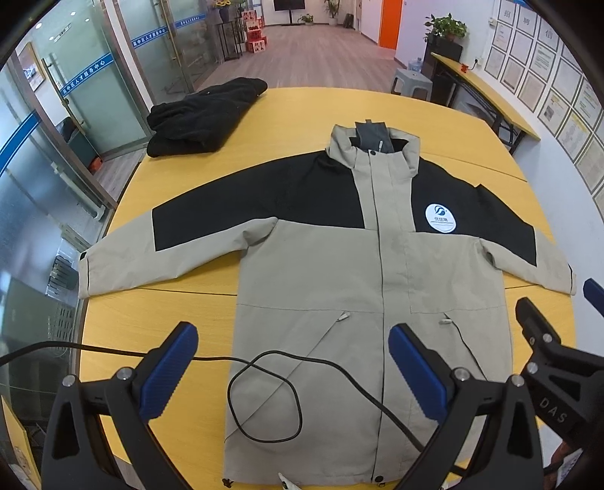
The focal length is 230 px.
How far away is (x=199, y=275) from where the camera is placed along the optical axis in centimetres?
41.9

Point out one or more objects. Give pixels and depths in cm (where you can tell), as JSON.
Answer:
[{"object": "yellow table", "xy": [158, 324], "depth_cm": 38.1}, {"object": "black cable", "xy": [264, 391]}, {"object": "folded black garment", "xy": [203, 117], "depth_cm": 54.5}]

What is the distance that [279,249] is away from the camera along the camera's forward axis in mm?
425

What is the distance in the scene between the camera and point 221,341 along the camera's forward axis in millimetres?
365

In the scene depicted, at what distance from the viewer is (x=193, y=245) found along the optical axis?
434mm

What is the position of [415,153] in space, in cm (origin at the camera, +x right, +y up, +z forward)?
(30.2, 25.6, 48.0)

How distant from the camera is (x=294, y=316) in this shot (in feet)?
1.226

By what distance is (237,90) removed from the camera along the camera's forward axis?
61.7 centimetres

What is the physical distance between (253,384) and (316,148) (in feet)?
1.816

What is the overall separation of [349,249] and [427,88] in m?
2.351

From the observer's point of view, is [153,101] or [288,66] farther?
[288,66]

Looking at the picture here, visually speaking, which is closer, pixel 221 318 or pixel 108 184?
pixel 221 318

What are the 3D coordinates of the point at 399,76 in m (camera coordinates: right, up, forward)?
(1.074, 1.837, 1.650)

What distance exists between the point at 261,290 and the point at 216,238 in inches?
5.28

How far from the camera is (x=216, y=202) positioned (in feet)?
1.588

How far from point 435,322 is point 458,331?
59 mm

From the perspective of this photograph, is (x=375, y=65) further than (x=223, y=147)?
Yes

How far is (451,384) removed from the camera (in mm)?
60
